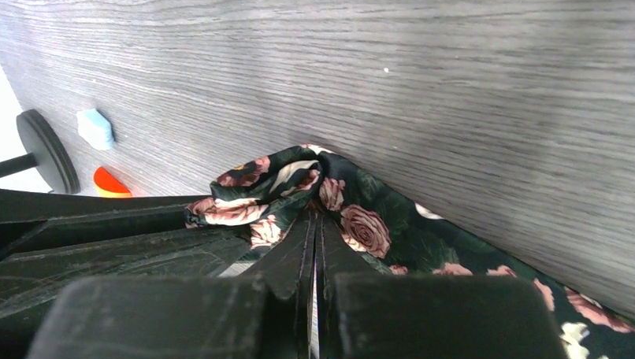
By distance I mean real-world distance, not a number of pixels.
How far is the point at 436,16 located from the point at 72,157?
1.378ft

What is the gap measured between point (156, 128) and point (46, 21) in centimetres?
14.1

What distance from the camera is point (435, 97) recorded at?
0.10 m

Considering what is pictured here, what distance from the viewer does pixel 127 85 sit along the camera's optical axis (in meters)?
0.22

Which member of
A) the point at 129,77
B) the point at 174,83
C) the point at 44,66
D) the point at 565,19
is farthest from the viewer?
the point at 44,66

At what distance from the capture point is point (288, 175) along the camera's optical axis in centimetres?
13.4

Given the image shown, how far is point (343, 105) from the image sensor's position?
123 mm

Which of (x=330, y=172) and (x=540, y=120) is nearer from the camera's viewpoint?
(x=540, y=120)

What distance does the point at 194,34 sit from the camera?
0.16 metres

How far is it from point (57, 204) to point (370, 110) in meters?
0.11

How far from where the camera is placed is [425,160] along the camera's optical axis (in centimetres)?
11.2

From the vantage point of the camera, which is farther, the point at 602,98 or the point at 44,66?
the point at 44,66

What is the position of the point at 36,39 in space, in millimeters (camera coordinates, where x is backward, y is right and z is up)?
(-294, -241, 120)

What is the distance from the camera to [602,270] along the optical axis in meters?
0.09

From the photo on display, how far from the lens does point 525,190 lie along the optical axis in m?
0.10

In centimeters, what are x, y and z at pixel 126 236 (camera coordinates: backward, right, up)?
(-11.7, -6.6, -2.0)

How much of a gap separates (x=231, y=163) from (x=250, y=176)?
62 millimetres

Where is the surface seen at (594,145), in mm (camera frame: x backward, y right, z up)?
(-81, 68, 8)

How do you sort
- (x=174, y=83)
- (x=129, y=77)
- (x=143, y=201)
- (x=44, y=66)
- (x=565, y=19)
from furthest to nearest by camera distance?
(x=44, y=66) → (x=129, y=77) → (x=174, y=83) → (x=143, y=201) → (x=565, y=19)

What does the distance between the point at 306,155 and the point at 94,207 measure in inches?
3.00

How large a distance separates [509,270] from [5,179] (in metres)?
0.65

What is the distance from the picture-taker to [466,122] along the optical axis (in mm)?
98

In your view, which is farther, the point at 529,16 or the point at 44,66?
the point at 44,66
